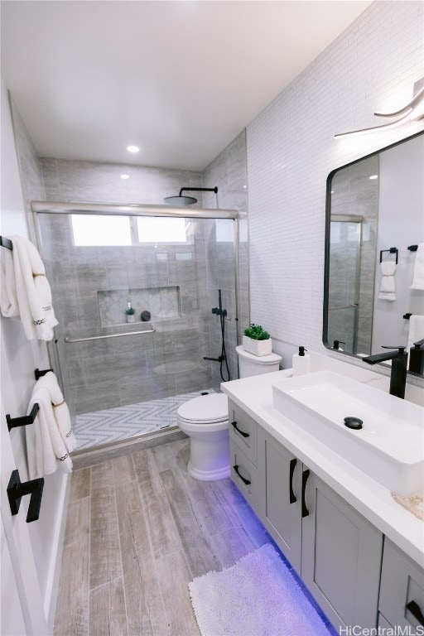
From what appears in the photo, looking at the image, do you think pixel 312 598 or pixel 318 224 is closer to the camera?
pixel 312 598

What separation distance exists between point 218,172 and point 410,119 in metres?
2.03

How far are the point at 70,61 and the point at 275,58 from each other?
1.13 metres

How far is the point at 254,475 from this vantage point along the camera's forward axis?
1476 millimetres

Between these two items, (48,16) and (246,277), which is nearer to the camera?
(48,16)

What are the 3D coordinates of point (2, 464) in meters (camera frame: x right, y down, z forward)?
(-0.50, 0.35, 0.66)

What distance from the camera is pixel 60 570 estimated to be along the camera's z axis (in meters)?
1.44

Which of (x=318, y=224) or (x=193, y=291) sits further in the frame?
(x=193, y=291)

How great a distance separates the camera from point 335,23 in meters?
1.34

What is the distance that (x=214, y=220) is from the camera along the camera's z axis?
2.85 m

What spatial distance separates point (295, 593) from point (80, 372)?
2.51m

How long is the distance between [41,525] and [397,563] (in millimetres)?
1482

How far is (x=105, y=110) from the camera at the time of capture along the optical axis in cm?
195

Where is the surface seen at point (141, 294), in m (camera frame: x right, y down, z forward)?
(-0.78, -0.26, 3.02)

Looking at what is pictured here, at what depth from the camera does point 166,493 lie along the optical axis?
1.92m

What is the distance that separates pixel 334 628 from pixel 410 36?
240 centimetres

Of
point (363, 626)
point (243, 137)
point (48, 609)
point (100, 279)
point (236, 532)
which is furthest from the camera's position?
point (100, 279)

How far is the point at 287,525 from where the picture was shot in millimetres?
1234

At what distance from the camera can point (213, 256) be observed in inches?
120

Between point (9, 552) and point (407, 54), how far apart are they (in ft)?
7.06

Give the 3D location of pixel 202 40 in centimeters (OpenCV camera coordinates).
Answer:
(-5, -143, 141)

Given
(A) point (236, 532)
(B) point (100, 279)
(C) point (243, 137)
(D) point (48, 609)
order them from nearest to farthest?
(D) point (48, 609)
(A) point (236, 532)
(C) point (243, 137)
(B) point (100, 279)

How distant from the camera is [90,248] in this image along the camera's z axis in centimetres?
279
